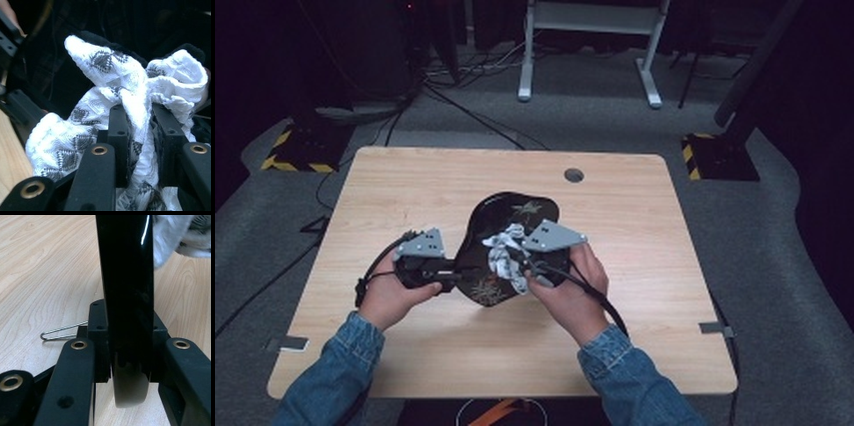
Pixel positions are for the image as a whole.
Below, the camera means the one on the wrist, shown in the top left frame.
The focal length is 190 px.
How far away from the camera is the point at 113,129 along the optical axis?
0.253 feet

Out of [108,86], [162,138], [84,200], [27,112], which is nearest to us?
[84,200]

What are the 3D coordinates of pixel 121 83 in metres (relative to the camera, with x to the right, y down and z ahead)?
(0.008, -0.011, 0.093)

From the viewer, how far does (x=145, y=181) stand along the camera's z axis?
80mm

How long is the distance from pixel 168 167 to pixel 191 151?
0.048 feet

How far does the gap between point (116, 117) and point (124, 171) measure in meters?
0.023

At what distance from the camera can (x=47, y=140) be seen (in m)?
0.096

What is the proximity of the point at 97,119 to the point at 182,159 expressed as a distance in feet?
0.157

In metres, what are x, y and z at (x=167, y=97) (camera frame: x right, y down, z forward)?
(0.031, -0.004, 0.092)

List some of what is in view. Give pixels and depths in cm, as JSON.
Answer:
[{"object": "cloth", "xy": [129, 96], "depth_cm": 9.1}]

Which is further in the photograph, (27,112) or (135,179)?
(27,112)

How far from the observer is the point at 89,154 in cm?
6.8

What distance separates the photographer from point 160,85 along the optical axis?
0.296 feet

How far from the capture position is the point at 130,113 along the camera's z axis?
3.48 inches

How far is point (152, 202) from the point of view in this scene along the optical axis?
0.082 meters

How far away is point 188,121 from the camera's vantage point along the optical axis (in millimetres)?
97

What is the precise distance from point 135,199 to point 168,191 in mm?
15

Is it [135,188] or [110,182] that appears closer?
[110,182]
